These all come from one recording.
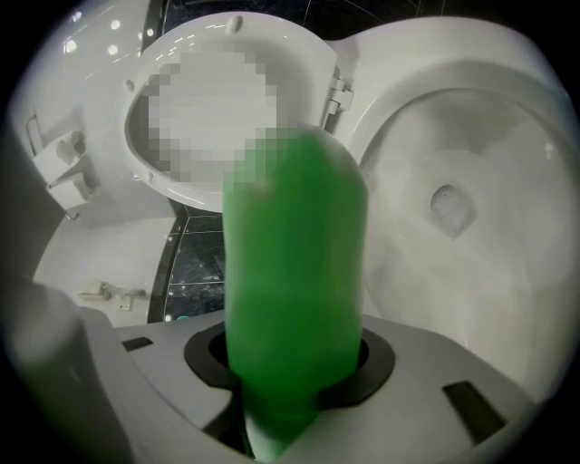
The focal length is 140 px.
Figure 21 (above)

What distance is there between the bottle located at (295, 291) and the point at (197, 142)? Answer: 12.3 inches.
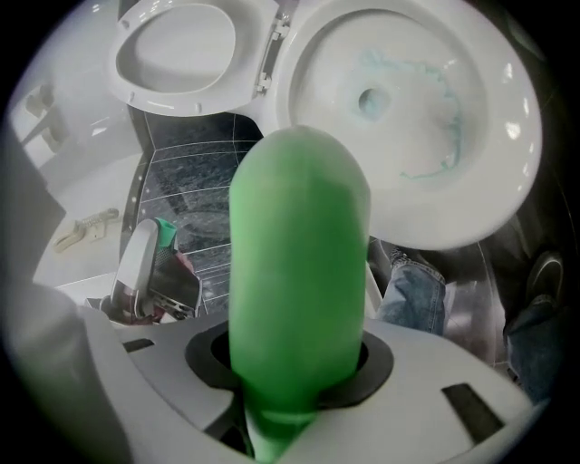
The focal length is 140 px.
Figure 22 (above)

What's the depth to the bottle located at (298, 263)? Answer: 2.0 inches.
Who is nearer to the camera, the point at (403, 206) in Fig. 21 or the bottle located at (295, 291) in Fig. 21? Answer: The bottle located at (295, 291) in Fig. 21.
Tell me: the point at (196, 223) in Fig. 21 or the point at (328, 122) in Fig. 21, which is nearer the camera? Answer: The point at (328, 122) in Fig. 21.
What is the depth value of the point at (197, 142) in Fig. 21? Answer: 8.1 inches.
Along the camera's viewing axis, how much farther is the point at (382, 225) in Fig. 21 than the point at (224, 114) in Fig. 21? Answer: 2.9 inches.
